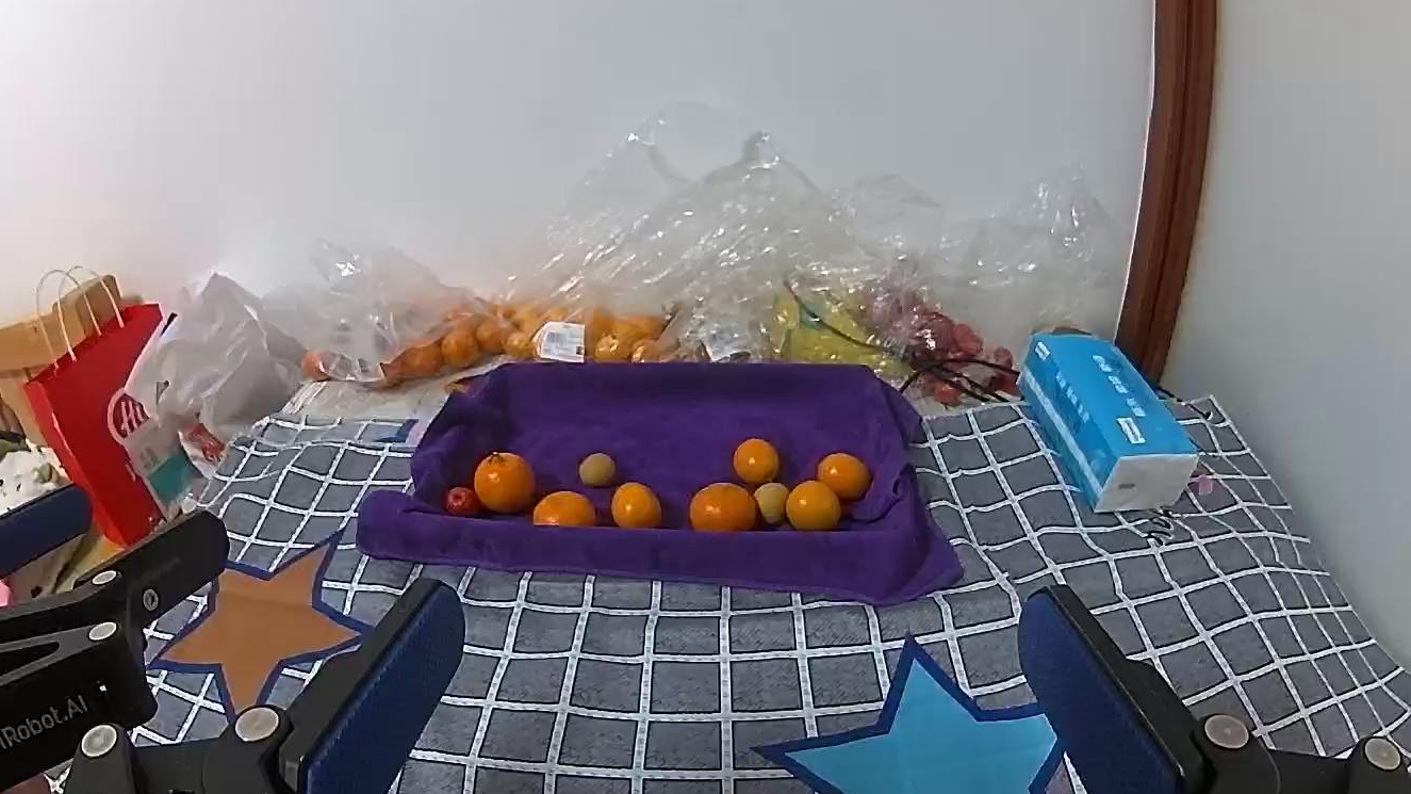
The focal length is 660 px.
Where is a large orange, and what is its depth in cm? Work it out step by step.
Pixel: (720, 507)
Endpoints: (689, 507), (755, 507)
Span in pixels = 755 - 689 = 66 px
Physical span ~ 4.2 cm
Depth = focal length * physical span / span in pixels = 660 * 4.2 / 66 = 42.0 cm
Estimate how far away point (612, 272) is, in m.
0.625
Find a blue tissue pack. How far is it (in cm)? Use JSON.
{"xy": [1122, 449], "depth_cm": 39.4}
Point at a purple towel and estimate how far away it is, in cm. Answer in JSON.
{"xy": [673, 425], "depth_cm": 53.5}
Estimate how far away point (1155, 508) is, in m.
0.424
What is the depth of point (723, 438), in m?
0.519
